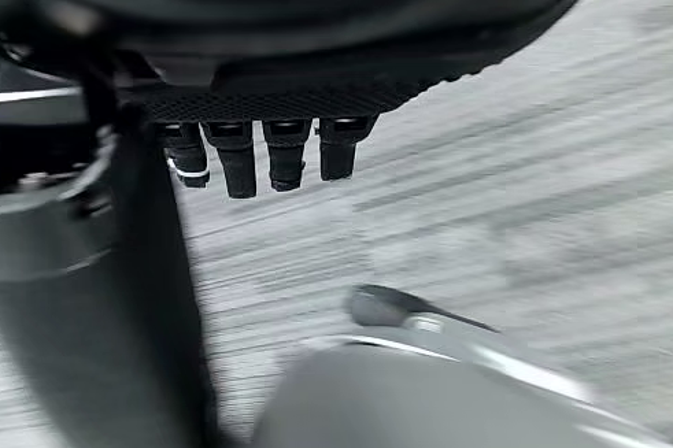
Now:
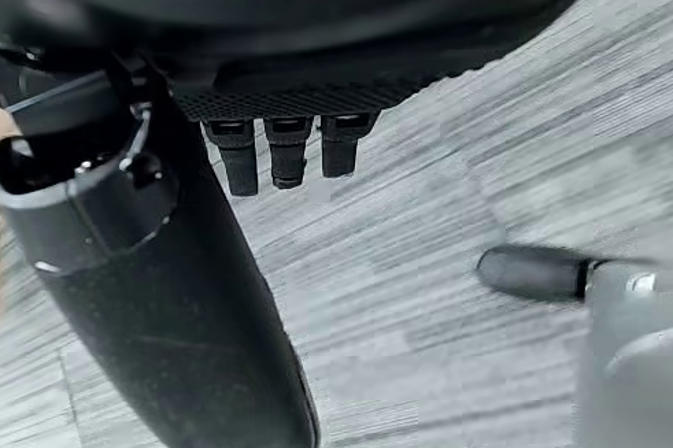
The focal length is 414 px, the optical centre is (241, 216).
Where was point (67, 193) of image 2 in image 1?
moved
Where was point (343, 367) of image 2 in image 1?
hidden
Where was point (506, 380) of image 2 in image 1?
hidden
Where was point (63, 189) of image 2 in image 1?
moved
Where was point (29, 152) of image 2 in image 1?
on the gripper
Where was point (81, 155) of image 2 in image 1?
on the gripper
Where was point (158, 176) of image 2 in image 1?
on the gripper
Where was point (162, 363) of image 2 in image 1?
on the gripper
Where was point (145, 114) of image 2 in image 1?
on the gripper
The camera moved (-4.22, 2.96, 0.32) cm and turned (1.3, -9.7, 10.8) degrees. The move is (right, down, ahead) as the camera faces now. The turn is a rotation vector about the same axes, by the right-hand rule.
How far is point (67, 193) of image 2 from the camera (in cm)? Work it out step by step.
Match in image 1: it moved, so can't triangulate
Depth ≈ 5.4 cm
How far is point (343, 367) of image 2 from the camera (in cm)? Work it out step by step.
Match in image 1: hidden, so can't triangulate
Depth ≈ 60.7 cm
